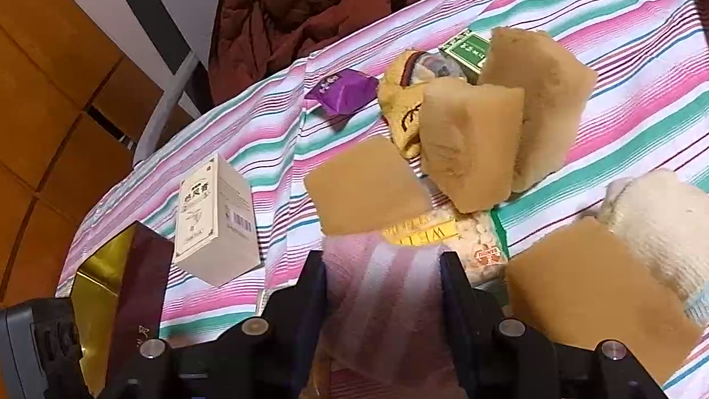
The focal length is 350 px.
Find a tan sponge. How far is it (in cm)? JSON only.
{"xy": [469, 126], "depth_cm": 15.8}
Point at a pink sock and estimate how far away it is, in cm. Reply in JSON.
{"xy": [384, 321], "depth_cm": 10.2}
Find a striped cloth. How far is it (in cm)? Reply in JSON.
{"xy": [621, 2], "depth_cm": 23.6}
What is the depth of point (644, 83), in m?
0.185
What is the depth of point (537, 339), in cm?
6.9
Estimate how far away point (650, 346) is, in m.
0.082
